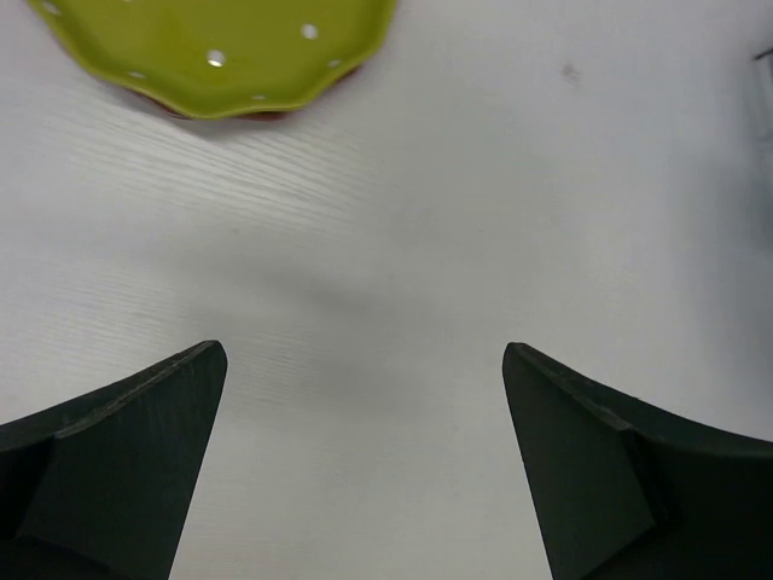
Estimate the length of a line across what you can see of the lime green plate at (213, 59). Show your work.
Real size ≈ 13.7 cm
Edge pixels: (75, 59), (367, 59)
Size in pixels = 367 − 75 = 292 px
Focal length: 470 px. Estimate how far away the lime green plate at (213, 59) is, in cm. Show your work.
Distance from the camera = focal length × real size ÷ size in pixels = 470 × 13.7 ÷ 292 = 22.1 cm
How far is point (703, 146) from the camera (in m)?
0.364
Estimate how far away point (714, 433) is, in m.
0.076
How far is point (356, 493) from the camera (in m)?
0.333
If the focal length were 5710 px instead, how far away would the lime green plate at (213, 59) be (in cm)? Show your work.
Distance from the camera = focal length × real size ÷ size in pixels = 5710 × 13.7 ÷ 292 = 267.9 cm
